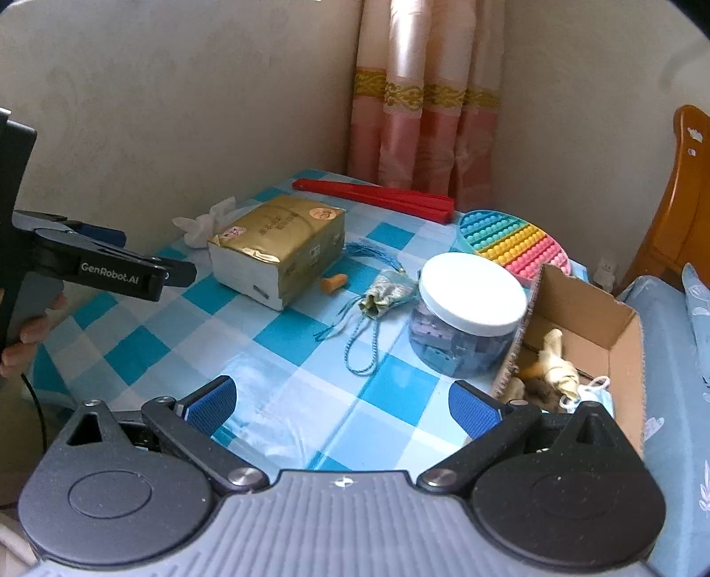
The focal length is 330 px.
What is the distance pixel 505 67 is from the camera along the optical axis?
2.596ft

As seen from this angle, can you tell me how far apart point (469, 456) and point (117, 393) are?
11.64 inches

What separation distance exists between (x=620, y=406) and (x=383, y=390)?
23.2 cm

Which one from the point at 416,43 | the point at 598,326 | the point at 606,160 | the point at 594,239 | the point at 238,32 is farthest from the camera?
the point at 594,239

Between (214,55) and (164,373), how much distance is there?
1.325 ft

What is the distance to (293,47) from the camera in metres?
0.436

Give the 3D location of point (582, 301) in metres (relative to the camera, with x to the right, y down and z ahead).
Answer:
(0.267, -0.004, 0.300)

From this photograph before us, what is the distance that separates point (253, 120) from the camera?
1.498 ft

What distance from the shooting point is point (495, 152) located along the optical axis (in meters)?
0.998

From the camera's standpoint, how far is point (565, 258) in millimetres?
449

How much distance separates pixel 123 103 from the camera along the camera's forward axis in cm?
25.9

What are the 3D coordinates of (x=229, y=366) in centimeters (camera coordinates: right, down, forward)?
(-10.2, 5.5, 27.9)

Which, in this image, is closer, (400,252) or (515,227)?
(400,252)

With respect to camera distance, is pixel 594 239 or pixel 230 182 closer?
pixel 230 182

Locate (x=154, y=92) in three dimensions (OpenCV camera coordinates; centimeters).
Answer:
(-22.7, -25.3, 28.6)

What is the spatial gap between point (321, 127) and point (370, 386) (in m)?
0.566

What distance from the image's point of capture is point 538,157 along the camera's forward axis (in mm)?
920

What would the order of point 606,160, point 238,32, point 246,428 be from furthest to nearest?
point 606,160 > point 238,32 > point 246,428

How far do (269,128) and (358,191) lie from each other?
0.627 ft

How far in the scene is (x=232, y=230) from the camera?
1.083 feet

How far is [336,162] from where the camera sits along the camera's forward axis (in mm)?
737

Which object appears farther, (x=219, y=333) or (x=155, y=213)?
(x=155, y=213)
